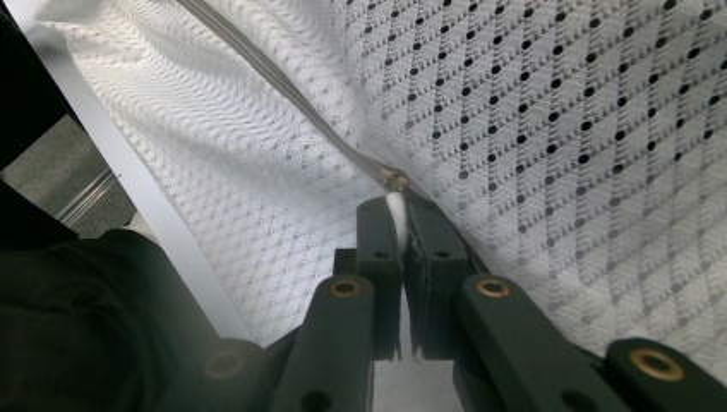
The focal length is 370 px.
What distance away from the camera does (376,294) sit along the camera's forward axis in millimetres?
77

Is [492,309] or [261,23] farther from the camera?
[261,23]

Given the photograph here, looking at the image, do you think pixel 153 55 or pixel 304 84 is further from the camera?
pixel 153 55

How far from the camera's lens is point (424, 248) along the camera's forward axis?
3.27 inches

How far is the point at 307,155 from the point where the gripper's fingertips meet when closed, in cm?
6.1

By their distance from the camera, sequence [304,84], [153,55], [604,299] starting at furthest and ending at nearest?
1. [153,55]
2. [304,84]
3. [604,299]

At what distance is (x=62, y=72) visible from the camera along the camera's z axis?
29.4 cm

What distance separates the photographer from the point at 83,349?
21.6cm

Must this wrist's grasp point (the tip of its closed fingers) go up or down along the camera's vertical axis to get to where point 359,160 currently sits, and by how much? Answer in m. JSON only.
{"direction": "up", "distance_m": 0.025}

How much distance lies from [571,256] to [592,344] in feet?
0.074

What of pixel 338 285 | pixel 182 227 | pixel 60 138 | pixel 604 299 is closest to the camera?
pixel 338 285

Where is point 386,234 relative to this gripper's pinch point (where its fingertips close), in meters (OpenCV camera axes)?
(-0.003, -0.002, -0.023)

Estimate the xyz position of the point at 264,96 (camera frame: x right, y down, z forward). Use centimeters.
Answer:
(-4.6, -5.2, 17.5)

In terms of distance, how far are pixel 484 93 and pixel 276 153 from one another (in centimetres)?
9.8

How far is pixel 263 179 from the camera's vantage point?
17.0cm

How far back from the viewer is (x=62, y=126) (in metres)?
1.505

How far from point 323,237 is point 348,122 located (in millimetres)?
47

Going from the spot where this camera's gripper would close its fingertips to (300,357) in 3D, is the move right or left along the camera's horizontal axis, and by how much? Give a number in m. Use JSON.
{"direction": "left", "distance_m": 0.018}

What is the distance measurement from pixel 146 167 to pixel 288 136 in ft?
0.342

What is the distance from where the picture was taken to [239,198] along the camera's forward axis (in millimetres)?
176

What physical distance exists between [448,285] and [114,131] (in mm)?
250

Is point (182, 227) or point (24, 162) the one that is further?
point (24, 162)

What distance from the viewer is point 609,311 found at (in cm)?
9.3

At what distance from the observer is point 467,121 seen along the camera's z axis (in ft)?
0.333

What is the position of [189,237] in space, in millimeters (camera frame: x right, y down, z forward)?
(-87, 16, 187)

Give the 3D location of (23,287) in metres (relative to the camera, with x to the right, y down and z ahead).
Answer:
(-0.235, 0.056, 0.256)
